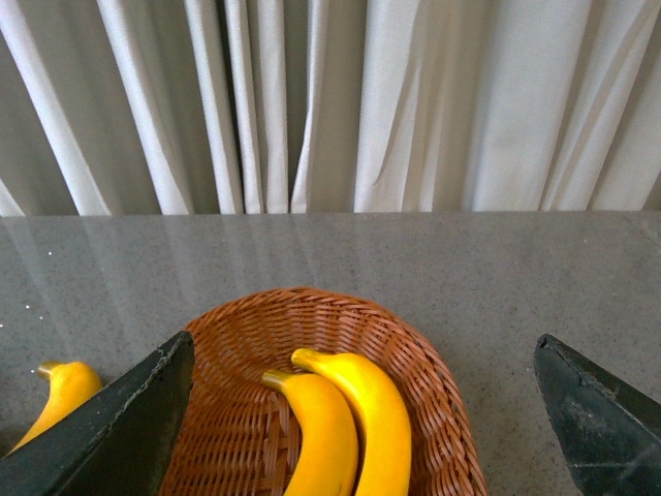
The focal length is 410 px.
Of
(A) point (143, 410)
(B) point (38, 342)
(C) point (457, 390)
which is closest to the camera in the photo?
(A) point (143, 410)

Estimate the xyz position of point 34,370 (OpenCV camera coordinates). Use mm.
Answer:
(-283, 112, 389)

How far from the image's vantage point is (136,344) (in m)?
0.414

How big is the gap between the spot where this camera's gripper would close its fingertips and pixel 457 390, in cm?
20.4

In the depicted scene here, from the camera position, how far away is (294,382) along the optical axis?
32.1cm

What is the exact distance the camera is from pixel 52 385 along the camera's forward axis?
33.7 centimetres

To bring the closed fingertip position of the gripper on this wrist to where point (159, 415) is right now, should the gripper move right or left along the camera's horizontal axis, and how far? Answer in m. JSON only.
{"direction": "left", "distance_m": 0.042}

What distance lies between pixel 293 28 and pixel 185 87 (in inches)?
6.84

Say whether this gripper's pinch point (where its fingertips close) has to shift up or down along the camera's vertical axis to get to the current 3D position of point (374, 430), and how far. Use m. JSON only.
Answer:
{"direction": "down", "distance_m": 0.095}

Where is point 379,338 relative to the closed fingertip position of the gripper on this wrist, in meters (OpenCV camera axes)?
(0.033, 0.049, 0.244)

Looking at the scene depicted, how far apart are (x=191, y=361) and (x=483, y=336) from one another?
0.369m

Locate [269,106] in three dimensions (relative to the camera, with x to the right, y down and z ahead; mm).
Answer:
(-79, -188, 529)

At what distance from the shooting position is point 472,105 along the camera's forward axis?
0.549 metres

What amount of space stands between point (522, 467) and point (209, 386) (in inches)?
9.77

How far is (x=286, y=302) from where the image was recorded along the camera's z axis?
1.192ft

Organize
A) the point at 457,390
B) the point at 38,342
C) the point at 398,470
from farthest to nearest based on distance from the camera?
the point at 38,342 → the point at 457,390 → the point at 398,470

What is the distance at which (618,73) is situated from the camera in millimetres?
489

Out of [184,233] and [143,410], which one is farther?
[184,233]

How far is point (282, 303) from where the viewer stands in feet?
1.192

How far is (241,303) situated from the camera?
0.356 meters

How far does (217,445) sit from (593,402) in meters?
0.286

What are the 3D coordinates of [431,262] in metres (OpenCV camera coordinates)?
(0.127, 0.013, 0.519)

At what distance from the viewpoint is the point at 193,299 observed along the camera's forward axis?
0.473 meters

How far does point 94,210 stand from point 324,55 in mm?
427

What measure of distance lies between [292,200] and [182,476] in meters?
0.405

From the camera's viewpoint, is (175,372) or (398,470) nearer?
(175,372)
